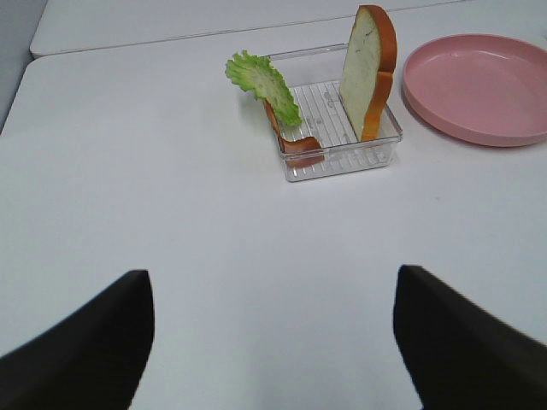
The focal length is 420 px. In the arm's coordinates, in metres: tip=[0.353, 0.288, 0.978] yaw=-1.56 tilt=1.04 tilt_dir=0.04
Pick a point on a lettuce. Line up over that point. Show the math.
Lettuce: pixel (253, 73)
Where the gripper would land: below the image
Error right in the image ≈ -0.028 m
Error up in the image ≈ 0.377 m
Image right, in the arm's axes = (cos(yaw), sin(yaw)) = (cos(-1.56), sin(-1.56)) = (0.011, -1.000)
Image up, in the arm's axes = (-sin(yaw), cos(yaw)) = (1.000, 0.011)
Move = error right * image right + error up * image up = -0.028 * (0.011, -1.000) + 0.377 * (1.000, 0.011) = (0.377, 0.032) m
Goal = tip + move = (0.353, 0.288) + (0.377, 0.032) = (0.730, 0.320) m
Length of the move = sqrt(0.377^2 + 0.032^2) = 0.378 m
Lined up to begin with (within 0.02 m)? 0.378 >= 0.02, so no
